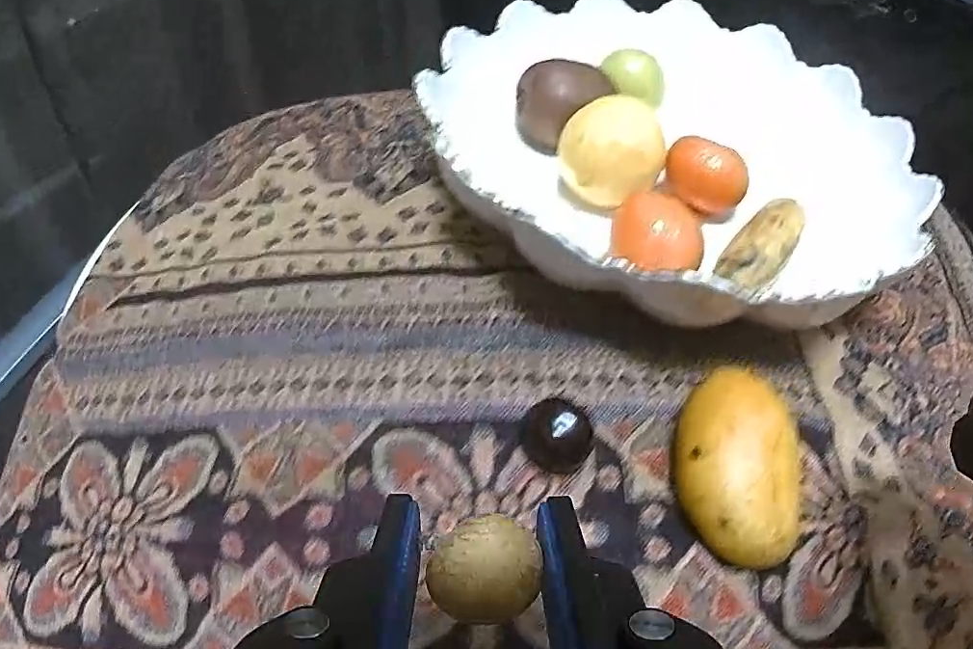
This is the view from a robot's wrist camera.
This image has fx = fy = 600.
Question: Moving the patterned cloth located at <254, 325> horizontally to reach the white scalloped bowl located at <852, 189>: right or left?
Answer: Right.

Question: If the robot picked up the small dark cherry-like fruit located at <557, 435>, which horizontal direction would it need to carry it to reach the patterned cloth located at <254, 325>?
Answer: Left.

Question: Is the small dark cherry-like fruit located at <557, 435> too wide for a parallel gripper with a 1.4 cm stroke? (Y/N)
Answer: Y.

